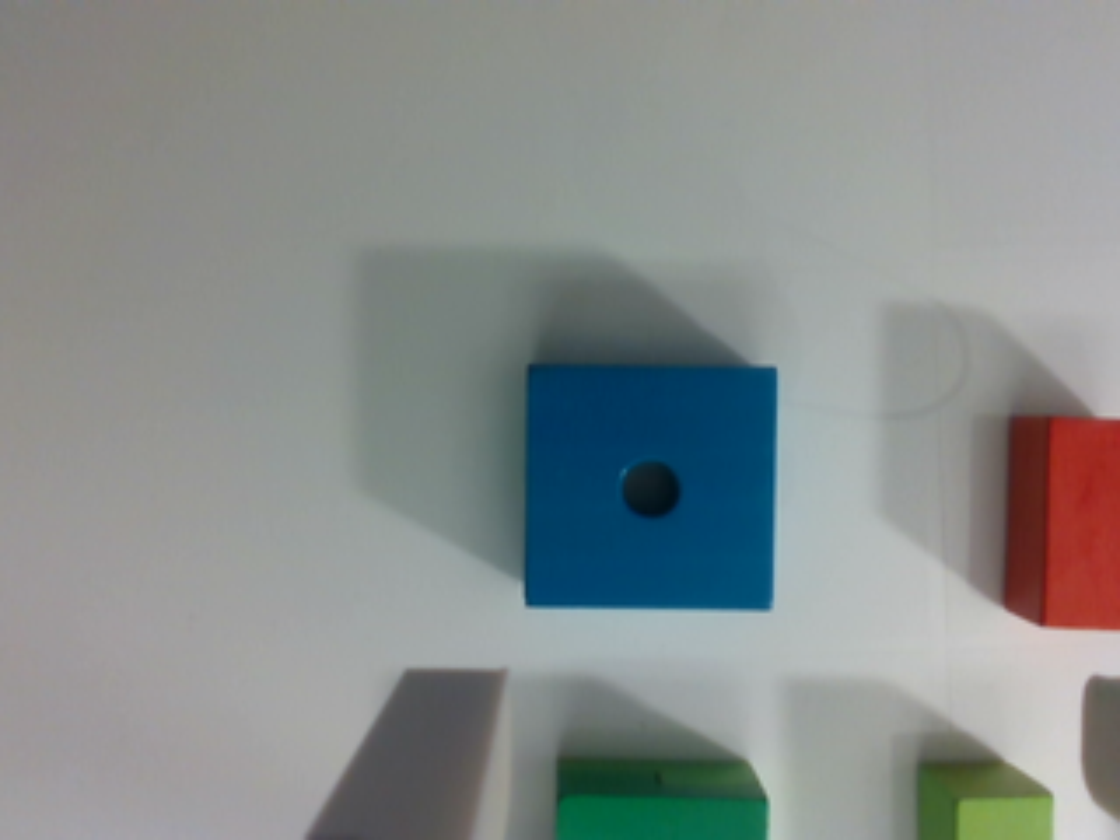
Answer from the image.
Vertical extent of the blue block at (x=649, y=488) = 3.0 centimeters.
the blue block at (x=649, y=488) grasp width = 6.8 centimeters.
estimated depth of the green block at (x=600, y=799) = 30.3 centimeters.
